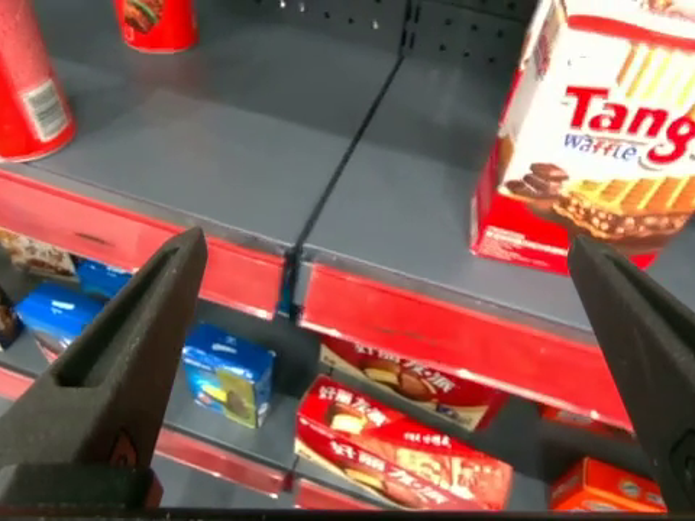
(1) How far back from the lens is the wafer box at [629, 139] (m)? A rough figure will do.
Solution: Roughly 0.22 m.
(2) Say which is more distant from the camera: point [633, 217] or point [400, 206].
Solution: Point [400, 206].
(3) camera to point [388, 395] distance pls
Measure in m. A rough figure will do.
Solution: Roughly 0.67 m.
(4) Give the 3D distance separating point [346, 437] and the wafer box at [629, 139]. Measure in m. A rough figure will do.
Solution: Roughly 0.42 m.
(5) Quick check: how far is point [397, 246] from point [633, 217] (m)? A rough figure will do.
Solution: Roughly 0.13 m.
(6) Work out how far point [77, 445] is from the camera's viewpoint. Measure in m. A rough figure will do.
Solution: Roughly 0.07 m.
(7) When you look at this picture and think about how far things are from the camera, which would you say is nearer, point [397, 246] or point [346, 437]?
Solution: Point [397, 246].
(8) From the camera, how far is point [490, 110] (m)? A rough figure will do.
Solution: Roughly 0.42 m.
